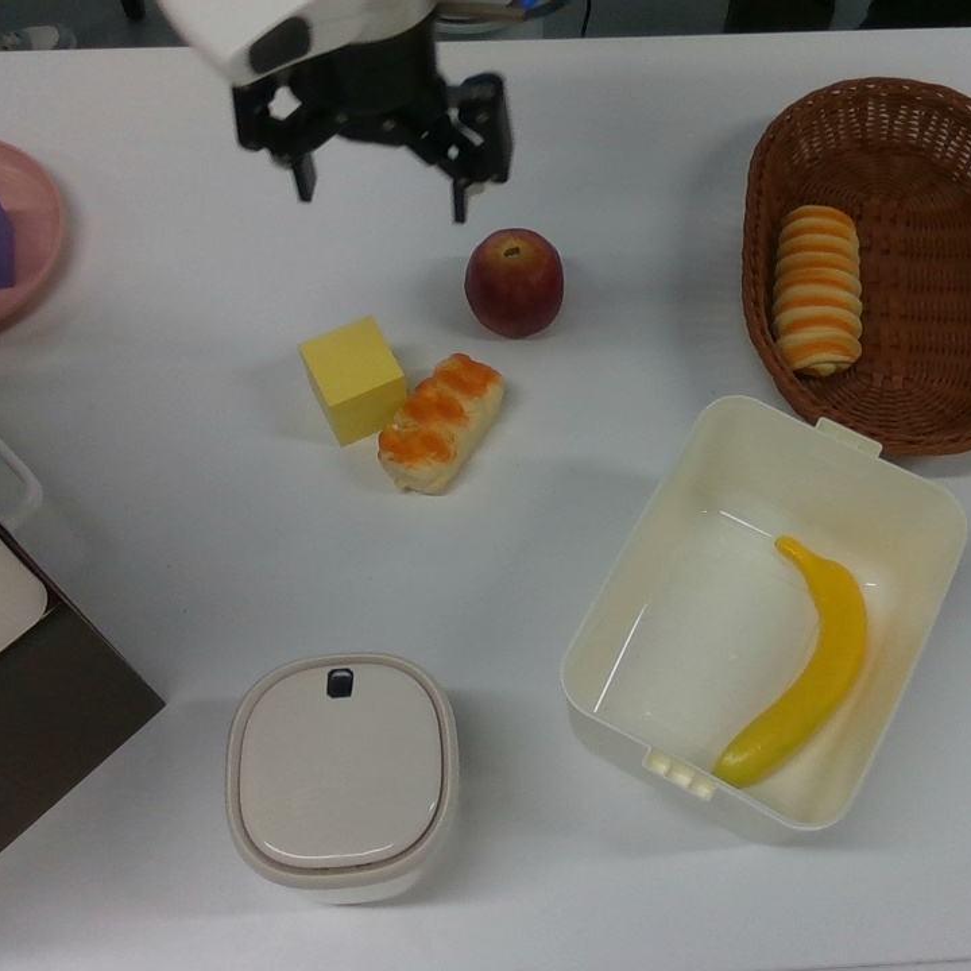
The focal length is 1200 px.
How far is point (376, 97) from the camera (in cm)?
58.6
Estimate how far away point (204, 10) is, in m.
0.511
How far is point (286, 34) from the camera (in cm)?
52.1
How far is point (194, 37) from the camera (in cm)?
51.6
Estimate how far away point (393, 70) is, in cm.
57.5
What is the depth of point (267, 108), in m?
0.667
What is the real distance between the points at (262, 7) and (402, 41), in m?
0.076
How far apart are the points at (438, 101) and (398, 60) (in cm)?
5.2
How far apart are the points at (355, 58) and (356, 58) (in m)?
0.001
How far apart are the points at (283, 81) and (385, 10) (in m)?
0.117
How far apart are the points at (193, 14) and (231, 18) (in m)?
0.018
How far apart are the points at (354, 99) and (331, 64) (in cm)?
2.3
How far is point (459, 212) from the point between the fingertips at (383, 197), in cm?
4.9
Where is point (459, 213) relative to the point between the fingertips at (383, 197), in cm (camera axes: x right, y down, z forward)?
4.6, 1.3, -1.4
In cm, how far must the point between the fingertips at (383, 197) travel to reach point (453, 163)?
7.2
